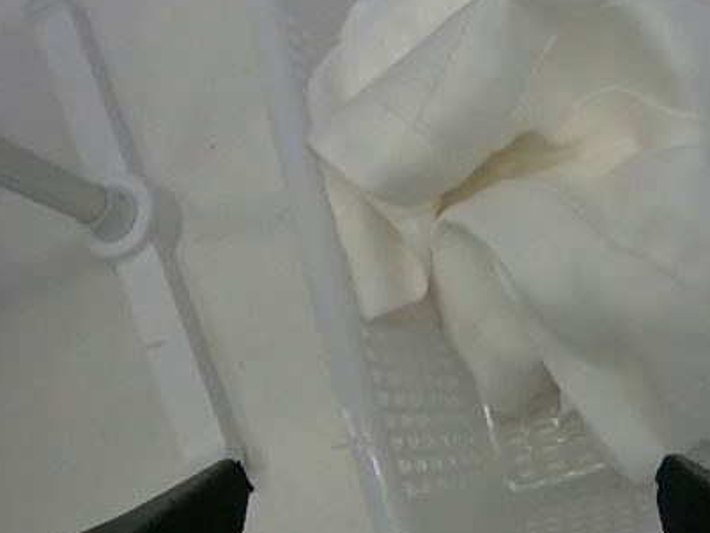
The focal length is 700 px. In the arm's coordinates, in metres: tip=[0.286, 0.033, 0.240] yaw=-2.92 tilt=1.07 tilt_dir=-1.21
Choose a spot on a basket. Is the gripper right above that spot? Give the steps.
Basket: at (493, 512)
Spot straight below the gripper: (561, 479)
Error right in the image: about -0.030 m
Error up in the image: about -0.016 m
Image right, in the arm's axes = (cos(yaw), sin(yaw)) = (cos(-2.92), sin(-2.92)) = (-0.976, -0.220)
Image up, in the arm's axes = (-sin(yaw), cos(yaw)) = (0.220, -0.976)
Move = error right * image right + error up * image up = -0.030 * (-0.976, -0.220) + (-0.016) * (0.220, -0.976) = (0.026, 0.022) m
New position = tip + move = (0.286, 0.033) + (0.026, 0.022) = (0.312, 0.055) m
Length of the move = sqrt(0.026^2 + 0.022^2) = 0.034 m
Lined up (within 0.02 m)? 0.034 >= 0.02, so no
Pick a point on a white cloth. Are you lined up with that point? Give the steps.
White cloth: at (572, 139)
Spot straight below the gripper: (561, 479)
Error right in the image: about 0.017 m
Error up in the image: about 0.147 m
Image right, in the arm's axes = (cos(yaw), sin(yaw)) = (cos(-2.92), sin(-2.92)) = (-0.976, -0.220)
Image up, in the arm's axes = (-sin(yaw), cos(yaw)) = (0.220, -0.976)
Move = error right * image right + error up * image up = 0.017 * (-0.976, -0.220) + 0.147 * (0.220, -0.976) = (0.016, -0.147) m
New position = tip + move = (0.286, 0.033) + (0.016, -0.147) = (0.302, -0.114) m
Length of the move = sqrt(0.016^2 + (-0.147)^2) = 0.148 m
Lined up (within 0.02 m)? 0.148 >= 0.02, so no
